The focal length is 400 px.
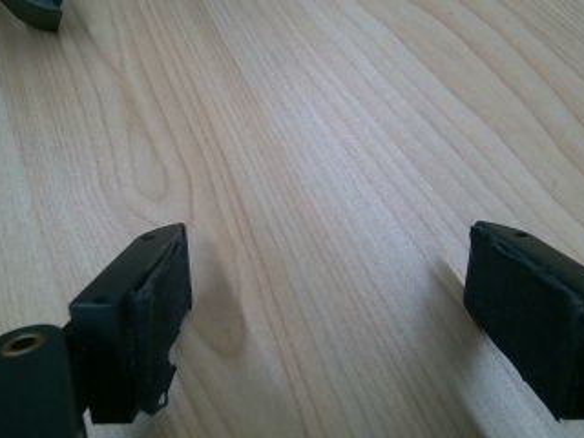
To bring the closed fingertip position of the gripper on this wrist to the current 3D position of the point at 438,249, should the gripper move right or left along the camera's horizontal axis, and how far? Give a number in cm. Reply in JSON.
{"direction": "right", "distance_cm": 3.1}

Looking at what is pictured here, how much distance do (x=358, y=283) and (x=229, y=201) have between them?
44 mm

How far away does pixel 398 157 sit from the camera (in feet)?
0.40

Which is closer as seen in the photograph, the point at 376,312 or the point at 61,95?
the point at 376,312

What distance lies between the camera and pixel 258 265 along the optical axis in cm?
10.8

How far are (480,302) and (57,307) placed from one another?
10.4 centimetres

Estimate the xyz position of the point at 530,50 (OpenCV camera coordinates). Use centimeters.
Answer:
(8.5, -6.0, 14.0)

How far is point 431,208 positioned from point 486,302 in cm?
3.8

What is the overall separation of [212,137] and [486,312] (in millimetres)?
90

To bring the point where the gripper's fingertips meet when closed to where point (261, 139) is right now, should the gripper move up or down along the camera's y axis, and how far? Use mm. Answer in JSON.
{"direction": "up", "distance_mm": 31}

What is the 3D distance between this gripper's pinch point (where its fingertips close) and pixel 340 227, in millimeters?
6

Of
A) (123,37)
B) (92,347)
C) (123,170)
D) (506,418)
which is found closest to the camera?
(92,347)

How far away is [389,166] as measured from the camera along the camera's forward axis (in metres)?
0.12

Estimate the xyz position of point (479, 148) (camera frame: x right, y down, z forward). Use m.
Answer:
(0.058, -0.022, 0.123)

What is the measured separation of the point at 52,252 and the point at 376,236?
0.297 ft

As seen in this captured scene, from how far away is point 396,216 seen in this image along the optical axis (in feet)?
0.37

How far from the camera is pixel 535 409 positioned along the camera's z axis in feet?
0.30

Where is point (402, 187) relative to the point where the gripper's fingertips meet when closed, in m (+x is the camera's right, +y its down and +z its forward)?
(0.024, -0.016, 0.005)

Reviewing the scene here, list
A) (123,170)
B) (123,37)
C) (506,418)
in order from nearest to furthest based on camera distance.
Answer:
1. (506,418)
2. (123,170)
3. (123,37)

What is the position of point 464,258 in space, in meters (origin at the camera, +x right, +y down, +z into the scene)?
(0.047, 0.011, 0.108)

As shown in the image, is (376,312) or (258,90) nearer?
(376,312)

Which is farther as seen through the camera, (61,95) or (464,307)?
(61,95)

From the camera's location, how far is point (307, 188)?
0.12 meters

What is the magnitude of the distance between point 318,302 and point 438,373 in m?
0.03

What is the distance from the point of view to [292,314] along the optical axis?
102mm

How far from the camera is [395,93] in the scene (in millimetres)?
132

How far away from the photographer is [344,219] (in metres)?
0.11
